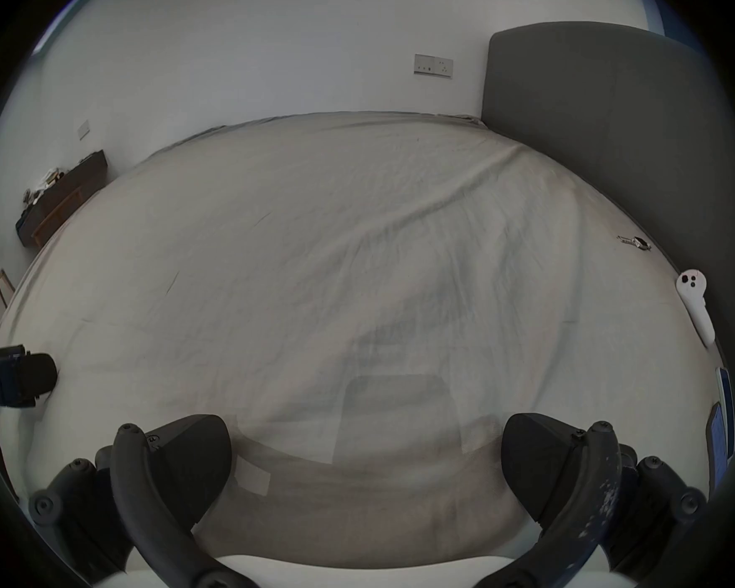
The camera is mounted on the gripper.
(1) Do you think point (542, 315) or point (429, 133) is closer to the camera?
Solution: point (542, 315)
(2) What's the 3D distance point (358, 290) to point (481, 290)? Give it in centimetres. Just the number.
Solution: 7.3
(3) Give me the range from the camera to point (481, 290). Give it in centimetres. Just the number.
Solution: 13.1
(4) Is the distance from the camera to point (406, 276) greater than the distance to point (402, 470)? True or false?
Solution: true
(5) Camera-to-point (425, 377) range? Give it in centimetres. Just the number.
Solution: 9.4
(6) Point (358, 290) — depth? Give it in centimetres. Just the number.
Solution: 12.5
